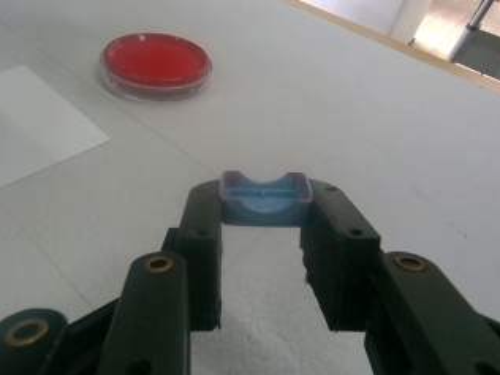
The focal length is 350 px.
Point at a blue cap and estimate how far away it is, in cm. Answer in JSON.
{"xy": [265, 200], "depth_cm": 8.4}
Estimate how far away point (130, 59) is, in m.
0.245
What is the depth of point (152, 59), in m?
0.250
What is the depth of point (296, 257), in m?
0.164
